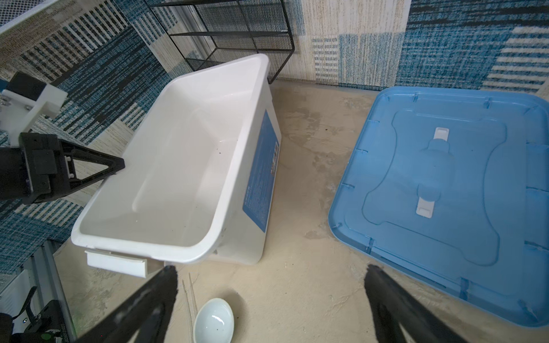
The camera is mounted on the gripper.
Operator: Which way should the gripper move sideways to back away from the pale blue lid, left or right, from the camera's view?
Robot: left
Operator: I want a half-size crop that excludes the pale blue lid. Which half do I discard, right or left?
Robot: right
